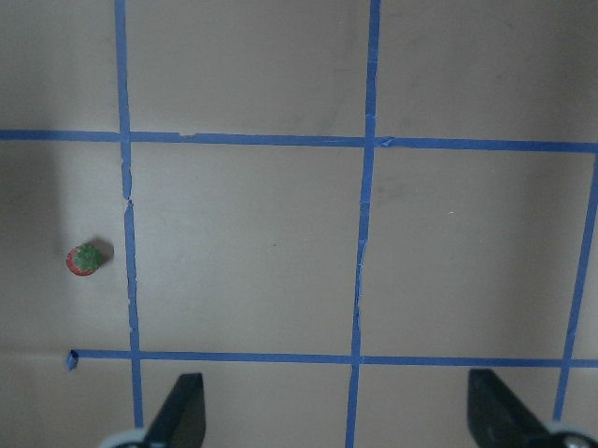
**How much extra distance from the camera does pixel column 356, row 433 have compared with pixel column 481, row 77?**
About 7.6 centimetres

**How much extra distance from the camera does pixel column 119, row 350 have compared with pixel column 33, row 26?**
About 6.5 centimetres

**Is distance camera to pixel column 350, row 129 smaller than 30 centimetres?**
Nope

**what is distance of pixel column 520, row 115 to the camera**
About 43.2 centimetres

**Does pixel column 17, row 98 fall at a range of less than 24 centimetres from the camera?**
Nope

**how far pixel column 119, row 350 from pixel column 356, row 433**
About 28.5 centimetres

